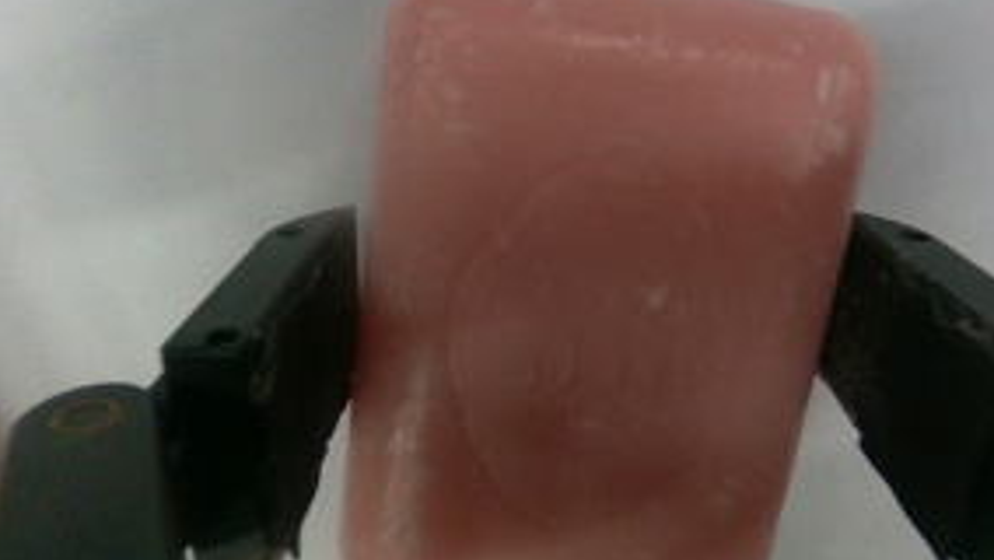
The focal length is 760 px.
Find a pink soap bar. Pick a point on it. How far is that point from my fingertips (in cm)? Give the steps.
Where the fingertips would meet: pixel (573, 274), depth: about 11.2 cm
Pink soap bar: pixel (624, 120), depth: about 8.0 cm
Ahead = object depth - fingertip depth = 8.0 - 11.2 = -3.2 cm
Right of the fingertips: about 0.3 cm
Down from the fingertips: about -1.8 cm
Straight-line distance = sqrt(ahead^2 + right^2 + down^2) = sqrt((-3.2)^2 + 0.3^2 + (-1.8)^2) = 3.7 cm
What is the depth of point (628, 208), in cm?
8.1
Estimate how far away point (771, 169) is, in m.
0.08
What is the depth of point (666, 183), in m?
0.08
